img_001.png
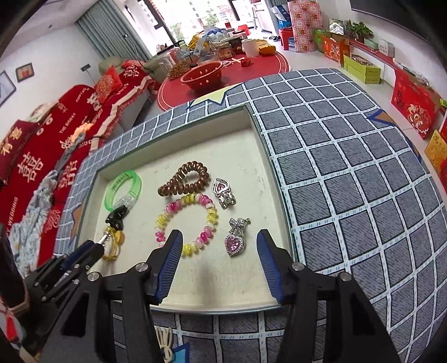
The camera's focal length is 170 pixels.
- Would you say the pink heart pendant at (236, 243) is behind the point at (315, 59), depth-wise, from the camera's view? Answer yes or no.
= No
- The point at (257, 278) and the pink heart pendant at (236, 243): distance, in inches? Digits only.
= 1.4
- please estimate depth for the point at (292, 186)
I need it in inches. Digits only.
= 6.2
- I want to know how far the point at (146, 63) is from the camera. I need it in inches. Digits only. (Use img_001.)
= 67.9
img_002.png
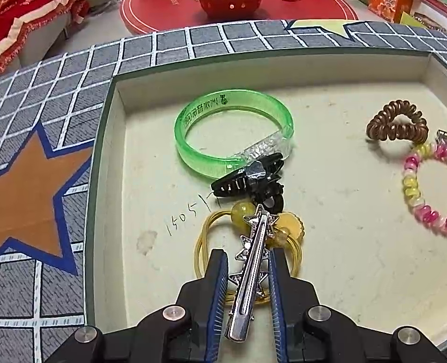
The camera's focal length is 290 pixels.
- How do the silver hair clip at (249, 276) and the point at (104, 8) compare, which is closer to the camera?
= silver hair clip at (249, 276)
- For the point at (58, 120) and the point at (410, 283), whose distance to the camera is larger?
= point at (58, 120)
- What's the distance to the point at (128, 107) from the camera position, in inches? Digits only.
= 8.3
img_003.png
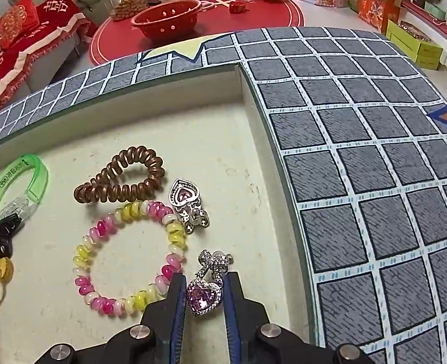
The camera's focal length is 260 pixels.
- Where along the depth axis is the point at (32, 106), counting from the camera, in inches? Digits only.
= 11.6
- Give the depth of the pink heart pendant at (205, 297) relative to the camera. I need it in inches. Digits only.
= 4.7
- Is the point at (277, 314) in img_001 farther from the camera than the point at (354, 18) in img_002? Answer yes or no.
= No
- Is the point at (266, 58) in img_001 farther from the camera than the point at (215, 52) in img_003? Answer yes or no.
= Yes
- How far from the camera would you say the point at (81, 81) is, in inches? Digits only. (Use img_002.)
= 10.5
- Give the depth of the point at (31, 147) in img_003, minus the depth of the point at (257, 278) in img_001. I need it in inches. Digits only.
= 3.1
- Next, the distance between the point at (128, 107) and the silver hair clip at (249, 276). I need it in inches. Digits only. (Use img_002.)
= 6.3
